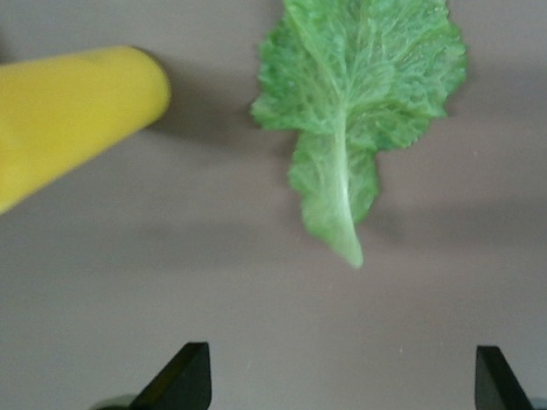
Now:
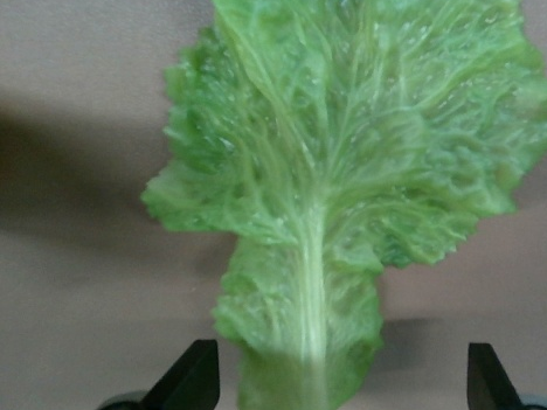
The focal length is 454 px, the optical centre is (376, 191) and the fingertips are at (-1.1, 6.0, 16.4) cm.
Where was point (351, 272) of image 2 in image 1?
[359, 150]
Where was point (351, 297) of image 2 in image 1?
[360, 164]
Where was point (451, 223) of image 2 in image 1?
[414, 124]
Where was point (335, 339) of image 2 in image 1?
[352, 186]
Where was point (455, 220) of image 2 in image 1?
[416, 122]
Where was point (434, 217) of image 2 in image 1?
[404, 121]
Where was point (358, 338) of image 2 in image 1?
[364, 186]
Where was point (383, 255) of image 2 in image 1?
[377, 143]
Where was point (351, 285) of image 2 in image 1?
[360, 158]
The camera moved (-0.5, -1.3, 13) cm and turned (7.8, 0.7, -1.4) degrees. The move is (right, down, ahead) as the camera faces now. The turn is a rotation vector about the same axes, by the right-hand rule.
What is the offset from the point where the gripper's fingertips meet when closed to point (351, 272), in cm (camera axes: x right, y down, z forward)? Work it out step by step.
Match in image 1: (359, 150)
Lens distortion: small
With the camera's turn undone = (359, 150) rotated by (-7.8, -0.7, 1.4) degrees = (354, 211)
Disparity in y = 211 - 272 = -61 px
Pixels from centre = 211 - 191 = 20 px
Depth = (focal length * move down - pixels from centre * move ahead) / disparity = (454 * (-1.3) - 20 * 13) / (-61) = (-590.2 - 260) / (-61) = -850.2 / (-61) = 13.9 cm
Right of the camera = (x - centre x) * depth / focal length = (351 - 376) * 13.9 / 454 = -0.8 cm
Down from the camera = (y - centre y) * depth / focal length = (272 - 191) * 13.9 / 454 = 2.5 cm
Offset = (right, down, depth) - fingertips = (-0.8, 2.5, 13.9) - (-1.1, 6.0, 16.4) = (0.3, -3.5, -2.5) cm
Between the fingers? no
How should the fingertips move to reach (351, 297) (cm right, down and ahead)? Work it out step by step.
Match in image 1: (360, 164)
Lens distortion: small
With the camera's turn undone = (360, 164) rotated by (-7.8, -0.7, 1.4) degrees = (354, 225)
Disparity in y = 225 - 297 = -72 px
Pixels from centre = 225 - 191 = 34 px
Depth = (focal length * move down - pixels from centre * move ahead) / disparity = (454 * (-1.3) - 34 * 13) / (-72) = (-590.2 - 442) / (-72) = -1032.2 / (-72) = 14.3 cm
Right of the camera = (x - centre x) * depth / focal length = (351 - 376) * 14.3 / 454 = -0.8 cm
Down from the camera = (y - centre y) * depth / focal length = (297 - 191) * 14.3 / 454 = 3.3 cm
Offset = (right, down, depth) - fingertips = (-0.8, 3.3, 14.3) - (-1.1, 6.0, 16.4) = (0.3, -2.7, -2.1) cm
Between the fingers? no
